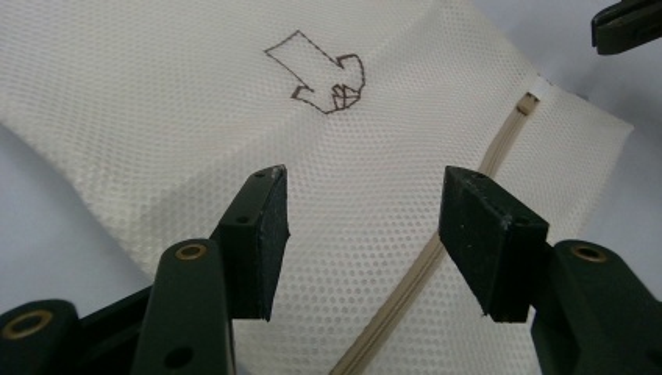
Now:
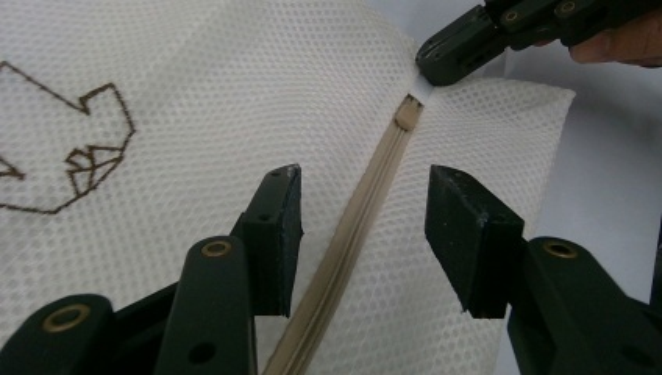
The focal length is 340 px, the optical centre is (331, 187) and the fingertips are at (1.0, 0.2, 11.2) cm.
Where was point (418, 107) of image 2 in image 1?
[535, 101]
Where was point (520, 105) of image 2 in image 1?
[599, 122]
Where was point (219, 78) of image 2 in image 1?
[412, 67]
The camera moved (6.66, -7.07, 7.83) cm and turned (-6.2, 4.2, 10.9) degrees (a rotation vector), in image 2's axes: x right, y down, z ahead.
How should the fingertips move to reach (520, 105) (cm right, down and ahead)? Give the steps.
Match in image 1: (599, 122)
Lens distortion: small
Corrected for the turn = (599, 122) rotated by (6.2, -4.2, -10.9) degrees = (549, 41)
Shift in y = 41 − 105 = -64 px
Pixels from centre = 41 − 187 = -146 px
Depth = (focal length × move down − pixels from centre × move ahead) ÷ shift = (340 × (-7.07) − (-146) × 7.83) ÷ (-64) = (-2403.8 − (-1143.18)) ÷ (-64) = -1260.62 ÷ (-64) = 19.7 cm
Right of the camera ≈ 11.1 cm
Down from the camera ≈ -4.8 cm
Offset = (right, down, depth) − fingertips = (11.1, -4.8, 19.7) − (1.0, 0.2, 11.2) = (10.1, -5.0, 8.5) cm
Between the fingers? no
